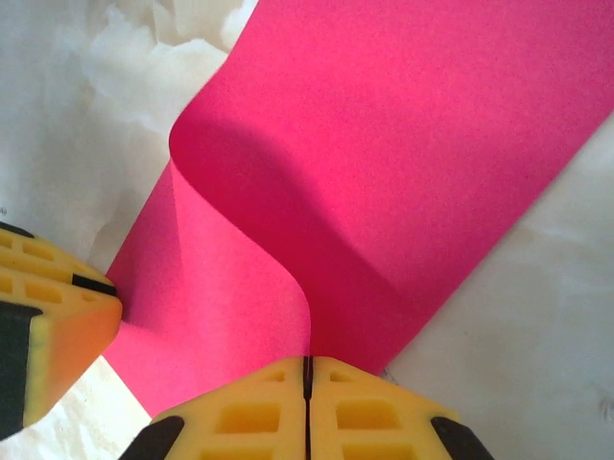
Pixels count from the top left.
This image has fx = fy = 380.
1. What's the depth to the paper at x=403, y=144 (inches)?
approximately 4 in
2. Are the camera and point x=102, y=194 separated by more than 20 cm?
nope
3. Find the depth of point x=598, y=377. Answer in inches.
approximately 3 in
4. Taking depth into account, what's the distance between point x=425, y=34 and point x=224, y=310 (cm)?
approximately 9 cm
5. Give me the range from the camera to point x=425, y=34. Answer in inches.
approximately 4 in
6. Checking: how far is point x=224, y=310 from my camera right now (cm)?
approximately 11 cm
